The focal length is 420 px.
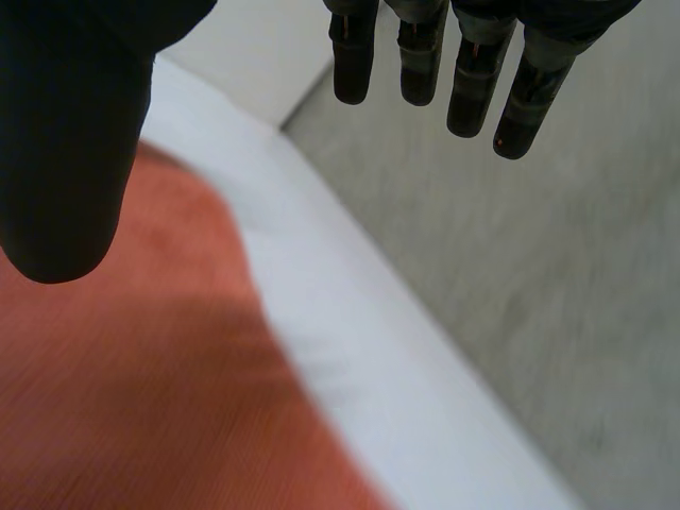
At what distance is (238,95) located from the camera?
79.0cm

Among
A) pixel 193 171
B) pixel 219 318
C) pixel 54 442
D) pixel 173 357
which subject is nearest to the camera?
pixel 54 442

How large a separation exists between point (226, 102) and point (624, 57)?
620 millimetres

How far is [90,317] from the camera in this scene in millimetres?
212

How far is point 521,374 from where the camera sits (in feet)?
1.908

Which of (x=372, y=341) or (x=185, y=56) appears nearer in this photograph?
(x=372, y=341)

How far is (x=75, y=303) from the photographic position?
0.691 ft

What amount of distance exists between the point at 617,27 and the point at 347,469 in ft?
2.218

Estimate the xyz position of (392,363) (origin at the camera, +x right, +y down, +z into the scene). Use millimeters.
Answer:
(58, 116, 433)

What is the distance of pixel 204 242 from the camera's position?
1.129ft

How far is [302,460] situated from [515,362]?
43.9 centimetres

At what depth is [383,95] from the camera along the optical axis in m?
0.788

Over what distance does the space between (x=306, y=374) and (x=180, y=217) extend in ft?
0.539

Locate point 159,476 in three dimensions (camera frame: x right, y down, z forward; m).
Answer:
(-0.077, 0.098, 0.180)

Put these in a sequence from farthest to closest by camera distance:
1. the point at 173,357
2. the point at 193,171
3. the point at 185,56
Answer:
the point at 185,56 > the point at 193,171 > the point at 173,357

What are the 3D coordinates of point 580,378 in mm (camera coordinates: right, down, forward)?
(318, 166, 541)

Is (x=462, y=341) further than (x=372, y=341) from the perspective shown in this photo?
Yes

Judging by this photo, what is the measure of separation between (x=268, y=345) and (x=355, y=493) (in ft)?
0.366

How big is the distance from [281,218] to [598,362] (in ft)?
1.458

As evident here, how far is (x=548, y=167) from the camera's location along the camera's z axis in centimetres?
60.4

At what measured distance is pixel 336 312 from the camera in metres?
0.425

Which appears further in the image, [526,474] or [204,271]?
[526,474]

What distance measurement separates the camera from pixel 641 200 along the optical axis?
0.535 m
